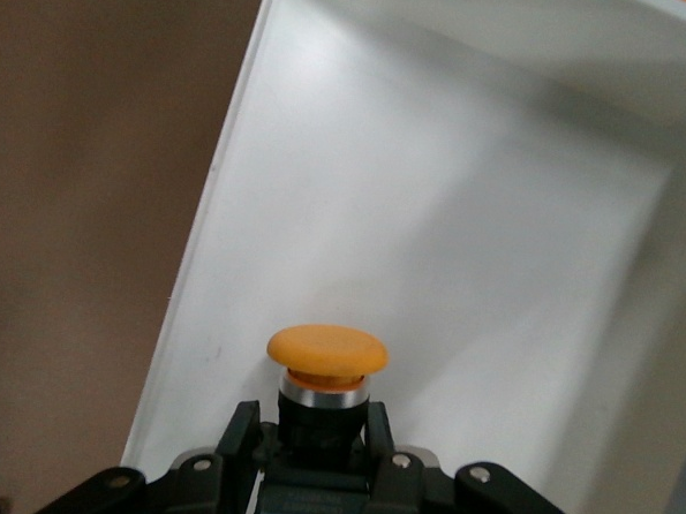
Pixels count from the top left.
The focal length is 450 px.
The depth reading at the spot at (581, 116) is 17.6 centimetres.
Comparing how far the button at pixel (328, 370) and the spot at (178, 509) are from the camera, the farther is the button at pixel (328, 370).
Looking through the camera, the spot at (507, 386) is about 18.8 centimetres away.
